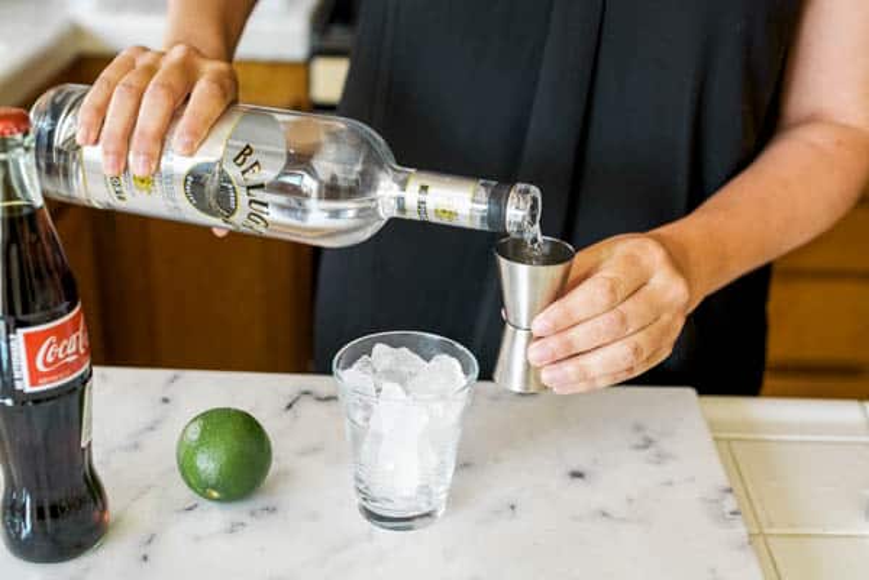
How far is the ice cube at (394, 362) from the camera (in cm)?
86.1
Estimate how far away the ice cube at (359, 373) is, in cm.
83.6
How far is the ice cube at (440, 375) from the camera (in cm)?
83.8
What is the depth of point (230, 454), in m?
0.832
